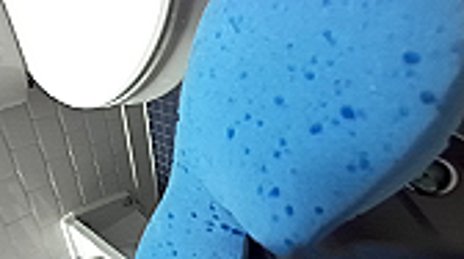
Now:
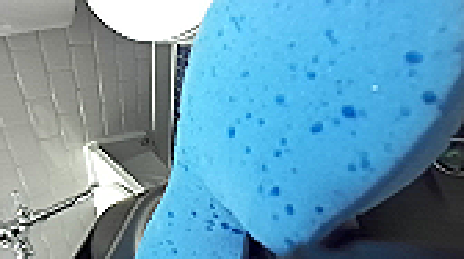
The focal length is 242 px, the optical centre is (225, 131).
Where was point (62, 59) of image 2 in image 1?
[25, 135]
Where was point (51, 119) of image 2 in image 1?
[19, 199]
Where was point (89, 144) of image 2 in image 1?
[67, 217]
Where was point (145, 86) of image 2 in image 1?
[120, 145]
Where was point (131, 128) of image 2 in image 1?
[111, 190]
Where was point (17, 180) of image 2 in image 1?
out of view
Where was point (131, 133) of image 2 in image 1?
[112, 196]
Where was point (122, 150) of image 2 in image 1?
[103, 217]
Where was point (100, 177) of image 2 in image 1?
[81, 252]
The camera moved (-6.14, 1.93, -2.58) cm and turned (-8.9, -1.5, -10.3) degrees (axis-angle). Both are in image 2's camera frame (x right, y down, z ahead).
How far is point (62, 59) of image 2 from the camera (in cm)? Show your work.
Match in image 1: (25, 135)
Lens distortion: small
Corrected for the turn = (25, 135) rotated by (8.9, 1.5, 10.3) degrees = (37, 62)
Disparity in x = 37 - 62 = -25 px
Pixels from centre = 37 - 225 = -188 px
Depth = (focal length * move right - pixels from centre * move ahead) / disparity = (242 * (-6.14) - (-188) * (-2.58)) / (-25) = (-1485.88 - 485.04) / (-25) = -1970.92 / (-25) = 78.8 cm
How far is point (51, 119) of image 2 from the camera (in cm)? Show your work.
Match in image 1: (19, 199)
Lens distortion: small
Corrected for the turn = (19, 199) rotated by (8.9, 1.5, 10.3) degrees = (28, 124)
Disparity in x = 28 - 51 = -23 px
Pixels from centre = 28 - 225 = -197 px
Depth = (focal length * move right - pixels from centre * move ahead) / disparity = (242 * (-6.14) - (-197) * (-2.58)) / (-23) = (-1485.88 - 508.26) / (-23) = -1994.14 / (-23) = 86.7 cm
